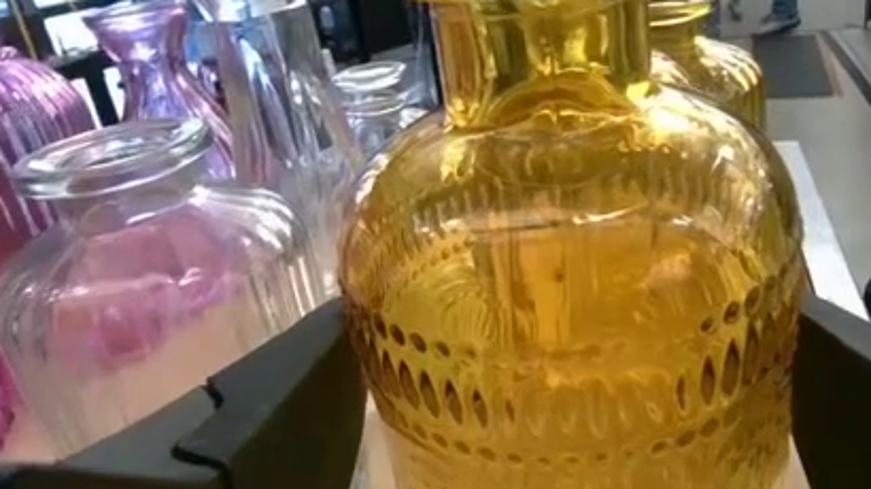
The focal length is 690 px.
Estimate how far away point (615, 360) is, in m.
0.07
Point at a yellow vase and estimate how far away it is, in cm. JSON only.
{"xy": [572, 260], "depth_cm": 7.0}
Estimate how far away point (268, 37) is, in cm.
17.4
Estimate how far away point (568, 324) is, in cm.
7.0
